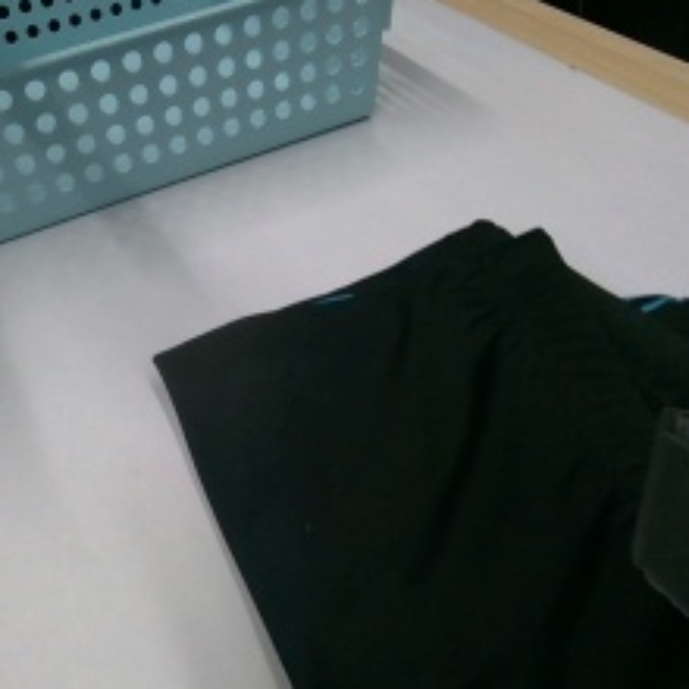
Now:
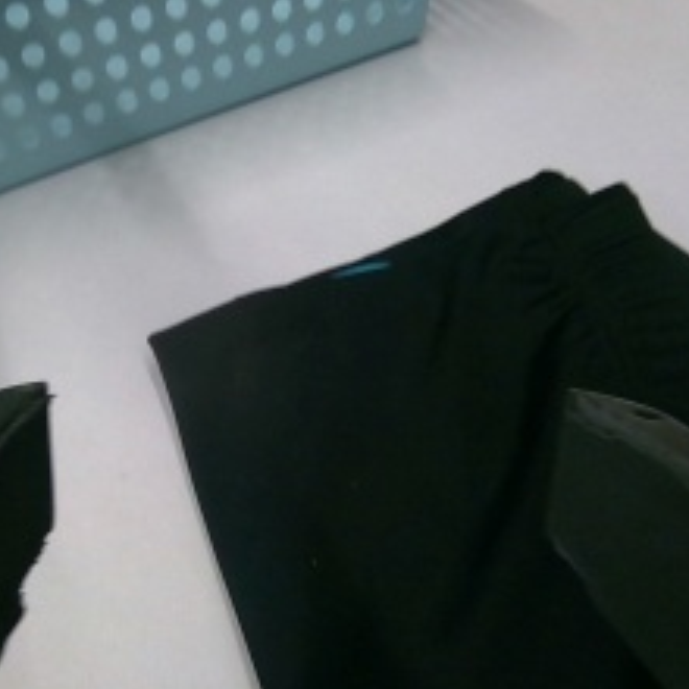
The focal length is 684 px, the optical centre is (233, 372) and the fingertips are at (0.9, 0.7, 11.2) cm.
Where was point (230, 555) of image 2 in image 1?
[235, 531]
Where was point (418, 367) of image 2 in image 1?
[383, 375]
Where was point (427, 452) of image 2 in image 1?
[394, 442]
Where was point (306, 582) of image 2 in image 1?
[302, 547]
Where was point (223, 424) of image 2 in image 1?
[222, 425]
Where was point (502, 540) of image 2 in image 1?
[458, 507]
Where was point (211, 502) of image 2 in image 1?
[216, 489]
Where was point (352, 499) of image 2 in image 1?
[335, 480]
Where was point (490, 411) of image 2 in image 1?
[444, 408]
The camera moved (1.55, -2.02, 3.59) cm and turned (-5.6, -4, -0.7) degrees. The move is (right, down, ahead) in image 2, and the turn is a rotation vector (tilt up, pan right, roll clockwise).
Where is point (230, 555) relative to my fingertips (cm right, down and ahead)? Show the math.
Match in image 1: (235, 531)
Lens distortion: small
With the camera's turn undone = (235, 531) rotated by (5.6, 4, 0.7) degrees = (281, 462)
Shift in y = 462 − 555 = -93 px
Pixels from centre = 462 − 372 = 90 px
Depth = (focal length × move down − pixels from centre × move ahead) ÷ shift = (684 × (-2.02) − 90 × 3.59) ÷ (-93) = (-1381.68 − 323.1) ÷ (-93) = -1704.78 ÷ (-93) = 18.3 cm
Right of the camera = (x − centre x) × depth ÷ focal length = (230 − 233) × 18.3 ÷ 684 = -0.1 cm
Down from the camera = (y − centre y) × depth ÷ focal length = (555 − 372) × 18.3 ÷ 684 = 4.9 cm
Offset = (right, down, depth) − fingertips = (-0.1, 4.9, 18.3) − (0.9, 0.7, 11.2) = (-1.0, 4.2, 7.1) cm
If I closed now, would that point be between the fingertips? no
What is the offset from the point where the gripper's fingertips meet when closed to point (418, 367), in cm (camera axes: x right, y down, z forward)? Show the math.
Match in image 1: (383, 375)
Lens distortion: small
With the camera's turn undone = (383, 375) rotated by (5.6, 4, 0.7) degrees = (435, 310)
Shift in y = 310 − 367 = -57 px
Pixels from centre = 310 − 372 = -62 px
Depth = (focal length × move down − pixels from centre × move ahead) ÷ shift = (684 × (-2.02) − (-62) × 3.59) ÷ (-57) = (-1381.68 − (-222.58)) ÷ (-57) = -1159.1 ÷ (-57) = 20.3 cm
Right of the camera = (x − centre x) × depth ÷ focal length = (418 − 233) × 20.3 ÷ 684 = 5.5 cm
Down from the camera = (y − centre y) × depth ÷ focal length = (367 − 372) × 20.3 ÷ 684 = -0.1 cm
Offset = (right, down, depth) − fingertips = (5.5, -0.1, 20.3) − (0.9, 0.7, 11.2) = (4.6, -0.8, 9.1) cm
If I closed now, would that point be between the fingertips? no
